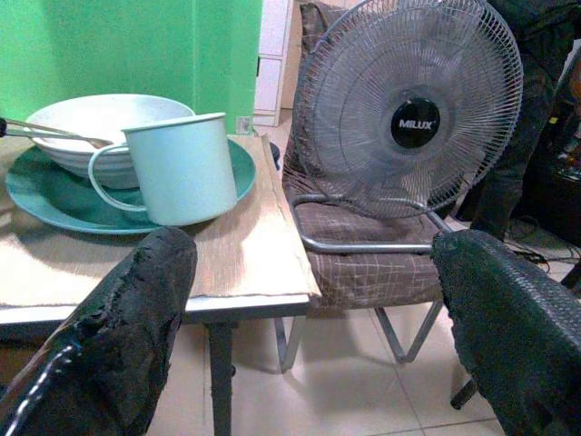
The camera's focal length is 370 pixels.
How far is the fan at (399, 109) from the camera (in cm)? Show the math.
Physical span: about 41.5 cm
Opposite edges: (294, 109), (519, 109)
Span in pixels = 519 - 294 = 225 px
Distance = focal length * physical span / span in pixels = 370 * 41.5 / 225 = 68.2 cm
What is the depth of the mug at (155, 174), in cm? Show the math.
Physical span: about 10.6 cm
Opposite edges: (92, 184), (231, 164)
Span in pixels = sqrt((231 - 92)^2 + (184 - 164)^2) = 140 px
Distance = focal length * physical span / span in pixels = 370 * 10.6 / 140 = 28.0 cm
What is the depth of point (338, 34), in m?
0.63
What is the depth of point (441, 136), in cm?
68.5
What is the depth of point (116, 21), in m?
0.44
